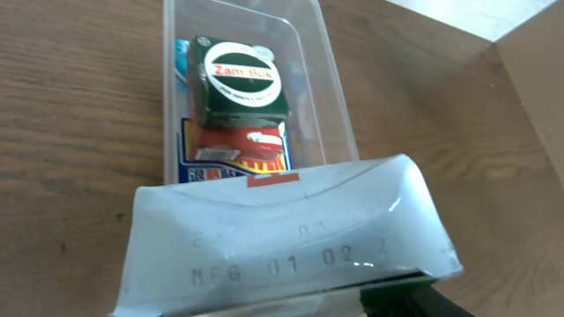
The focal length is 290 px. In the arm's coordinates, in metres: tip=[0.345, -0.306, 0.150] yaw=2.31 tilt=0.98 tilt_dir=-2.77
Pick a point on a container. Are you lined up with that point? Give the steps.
Container: at (278, 25)
Going straight down, the gripper lands at: (185, 276)
Error right in the image ≈ 0.039 m
Error up in the image ≈ 0.221 m
Image right, in the arm's axes = (cos(yaw), sin(yaw)) = (cos(2.31), sin(2.31)) = (-0.674, 0.739)
Image up, in the arm's axes = (-sin(yaw), cos(yaw)) = (-0.739, -0.674)
Move = error right × image right + error up × image up = 0.039 × (-0.674, 0.739) + 0.221 × (-0.739, -0.674) = (-0.190, -0.120) m
Target = tip + move = (0.345, -0.306) + (-0.190, -0.120) = (0.155, -0.426) m
Distance to move = √((-0.190)² + (-0.120)²) = 0.225 m
Lined up (within 0.02 m)? 0.225 ≥ 0.02, so no
